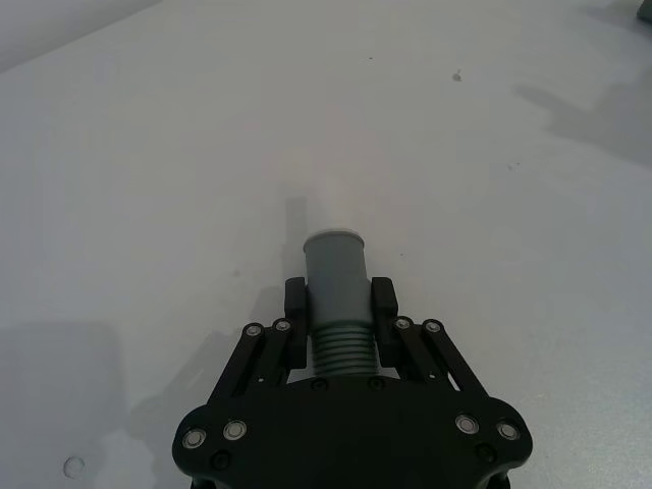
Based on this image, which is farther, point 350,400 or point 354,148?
point 354,148

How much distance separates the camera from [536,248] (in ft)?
0.634

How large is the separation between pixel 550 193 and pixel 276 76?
16.2 centimetres

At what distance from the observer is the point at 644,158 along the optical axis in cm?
22.6

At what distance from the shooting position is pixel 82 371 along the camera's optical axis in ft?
0.502

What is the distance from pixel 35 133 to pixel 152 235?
8.7 centimetres

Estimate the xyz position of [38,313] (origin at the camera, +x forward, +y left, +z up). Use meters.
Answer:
(0.160, 0.116, -0.027)

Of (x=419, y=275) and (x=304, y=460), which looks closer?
(x=304, y=460)

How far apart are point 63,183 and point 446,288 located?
0.603ft

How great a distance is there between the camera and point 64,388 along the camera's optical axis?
0.492 feet

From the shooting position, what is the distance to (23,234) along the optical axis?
174 millimetres

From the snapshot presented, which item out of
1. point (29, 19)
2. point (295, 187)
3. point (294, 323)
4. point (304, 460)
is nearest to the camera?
point (304, 460)

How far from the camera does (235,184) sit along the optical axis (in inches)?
7.64

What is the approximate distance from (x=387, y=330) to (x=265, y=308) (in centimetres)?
5.4

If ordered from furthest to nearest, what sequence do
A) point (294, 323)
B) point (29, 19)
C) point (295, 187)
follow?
point (29, 19) → point (295, 187) → point (294, 323)

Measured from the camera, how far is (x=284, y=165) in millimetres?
201

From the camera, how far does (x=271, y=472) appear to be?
3.50 inches

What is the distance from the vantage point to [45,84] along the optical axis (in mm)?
213

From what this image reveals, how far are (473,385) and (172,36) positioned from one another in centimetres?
24.4

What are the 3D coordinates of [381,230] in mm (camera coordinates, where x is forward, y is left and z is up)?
(190, -27, 7)

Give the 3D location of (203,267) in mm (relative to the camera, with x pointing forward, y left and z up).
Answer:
(175, 53, -9)

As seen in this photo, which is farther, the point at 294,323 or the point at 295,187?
the point at 295,187

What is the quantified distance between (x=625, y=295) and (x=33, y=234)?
0.271 meters
